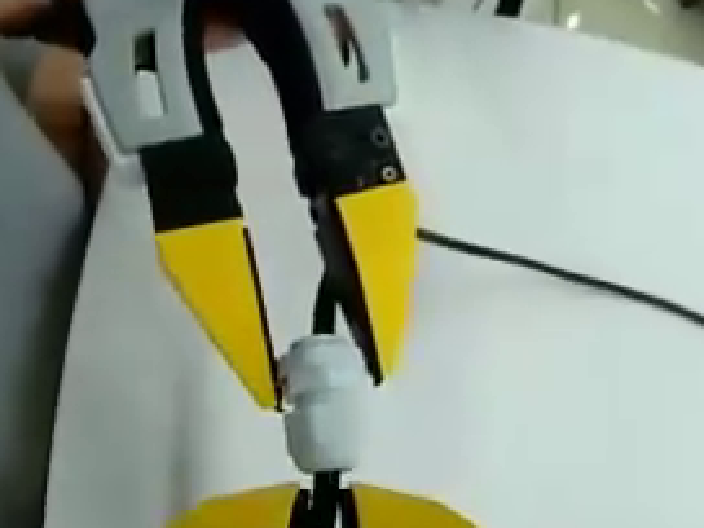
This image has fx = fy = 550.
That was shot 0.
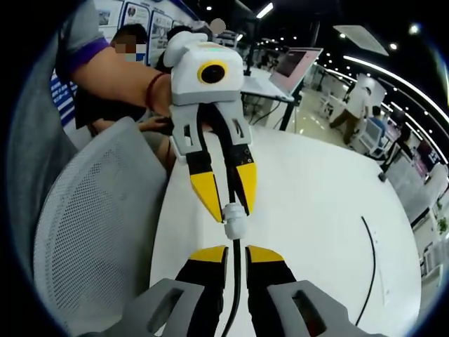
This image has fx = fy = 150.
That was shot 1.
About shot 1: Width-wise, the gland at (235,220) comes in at 2.0 centimetres.
